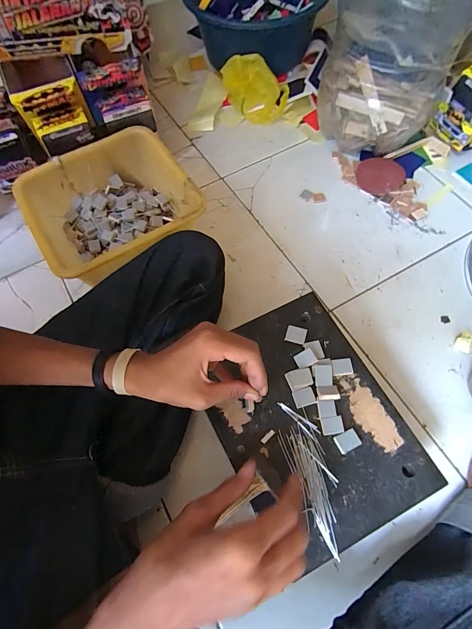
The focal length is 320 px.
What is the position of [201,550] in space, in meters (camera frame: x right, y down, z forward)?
(-0.025, 0.170, 0.213)

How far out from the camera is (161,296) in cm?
46.1

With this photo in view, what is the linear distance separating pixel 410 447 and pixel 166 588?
0.289 metres

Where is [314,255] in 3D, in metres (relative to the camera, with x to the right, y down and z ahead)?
(0.154, -0.111, 0.645)

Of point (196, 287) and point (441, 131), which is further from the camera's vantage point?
point (441, 131)

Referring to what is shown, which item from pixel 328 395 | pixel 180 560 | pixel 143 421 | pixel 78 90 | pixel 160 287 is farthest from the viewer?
pixel 78 90

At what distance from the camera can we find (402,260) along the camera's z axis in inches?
24.80

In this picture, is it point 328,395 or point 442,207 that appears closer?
point 328,395

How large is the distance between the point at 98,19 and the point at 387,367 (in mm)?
803

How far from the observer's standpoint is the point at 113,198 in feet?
2.142

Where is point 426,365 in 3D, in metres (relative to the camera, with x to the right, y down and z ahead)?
(0.319, 0.089, 0.531)

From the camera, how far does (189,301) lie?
1.554 ft

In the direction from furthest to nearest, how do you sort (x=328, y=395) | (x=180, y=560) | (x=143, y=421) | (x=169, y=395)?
(x=143, y=421), (x=328, y=395), (x=169, y=395), (x=180, y=560)

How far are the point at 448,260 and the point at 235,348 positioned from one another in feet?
1.761

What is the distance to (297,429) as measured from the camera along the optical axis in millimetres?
362

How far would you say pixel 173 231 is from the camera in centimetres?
52.8

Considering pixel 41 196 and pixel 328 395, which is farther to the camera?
pixel 41 196

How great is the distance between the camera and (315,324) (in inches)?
16.67

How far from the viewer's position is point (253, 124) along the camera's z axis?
826mm

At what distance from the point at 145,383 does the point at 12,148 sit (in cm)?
64.3

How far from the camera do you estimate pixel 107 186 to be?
2.149ft

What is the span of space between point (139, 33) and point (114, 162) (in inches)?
16.28

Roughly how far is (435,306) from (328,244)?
226 millimetres
